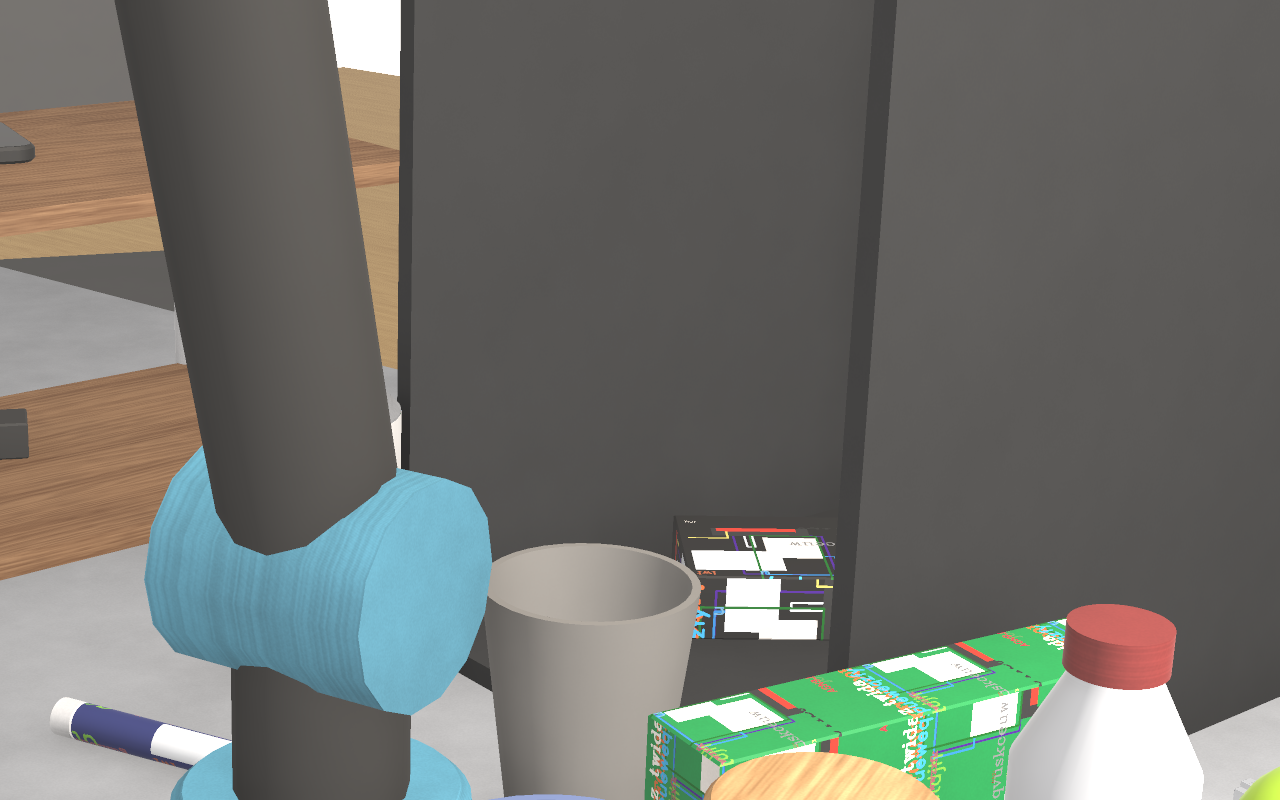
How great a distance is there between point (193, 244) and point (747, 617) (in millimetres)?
368

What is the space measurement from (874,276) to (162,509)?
9.21 inches

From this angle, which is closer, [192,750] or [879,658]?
[879,658]

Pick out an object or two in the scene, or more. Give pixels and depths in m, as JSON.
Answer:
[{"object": "marker", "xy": [131, 733], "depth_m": 0.812}]

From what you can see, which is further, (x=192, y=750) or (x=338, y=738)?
(x=192, y=750)

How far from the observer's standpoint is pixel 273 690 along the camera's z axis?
69.0 cm

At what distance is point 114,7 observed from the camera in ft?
8.122

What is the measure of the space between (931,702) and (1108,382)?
0.158 meters

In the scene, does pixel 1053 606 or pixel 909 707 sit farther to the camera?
pixel 1053 606

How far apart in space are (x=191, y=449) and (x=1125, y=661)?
641 mm

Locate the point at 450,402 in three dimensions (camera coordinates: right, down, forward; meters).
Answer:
(-0.078, 0.001, 0.911)

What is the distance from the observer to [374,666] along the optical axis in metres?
0.667

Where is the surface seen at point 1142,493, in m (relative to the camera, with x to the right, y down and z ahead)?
(0.184, 0.034, 0.810)

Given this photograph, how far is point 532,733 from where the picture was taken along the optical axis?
0.740m

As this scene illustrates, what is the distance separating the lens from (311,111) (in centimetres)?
61.1

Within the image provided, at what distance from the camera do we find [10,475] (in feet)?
3.539

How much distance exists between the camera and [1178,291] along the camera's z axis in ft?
2.604

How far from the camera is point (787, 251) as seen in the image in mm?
1019
